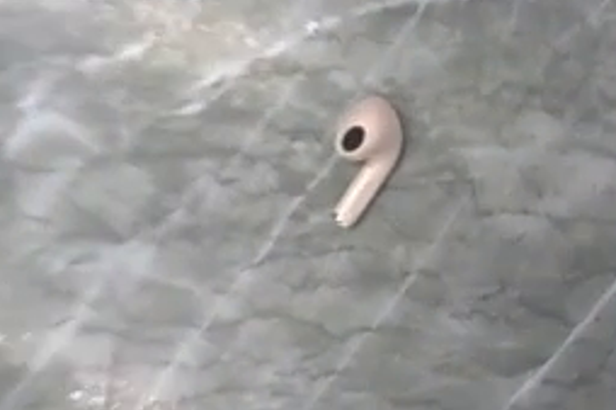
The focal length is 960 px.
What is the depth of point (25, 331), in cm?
25.7
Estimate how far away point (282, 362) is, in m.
0.249
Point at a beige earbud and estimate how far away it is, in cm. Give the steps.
Pixel: (369, 137)
Edge pixels: (368, 98), (368, 207)
Apparent size = 207 - 98 = 109 px
Actual size ~ 2.6 cm
Depth = focal length * actual size / apparent size = 960 * 2.6 / 109 = 22.9 cm
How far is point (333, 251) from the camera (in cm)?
24.3
